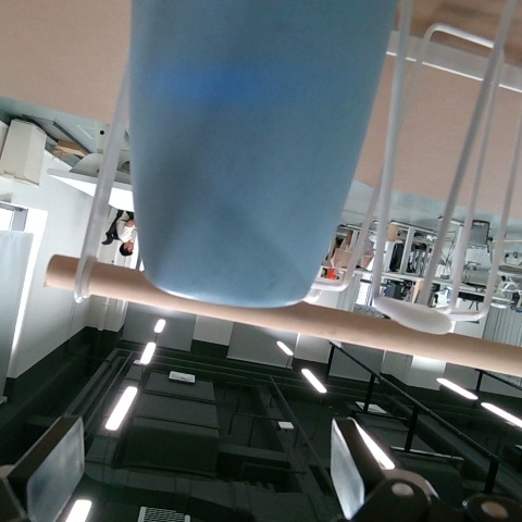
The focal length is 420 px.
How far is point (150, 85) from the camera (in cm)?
11.2
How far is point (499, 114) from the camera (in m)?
0.313
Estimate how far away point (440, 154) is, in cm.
43.6
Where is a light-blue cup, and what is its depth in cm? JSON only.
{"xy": [255, 141], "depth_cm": 10.7}
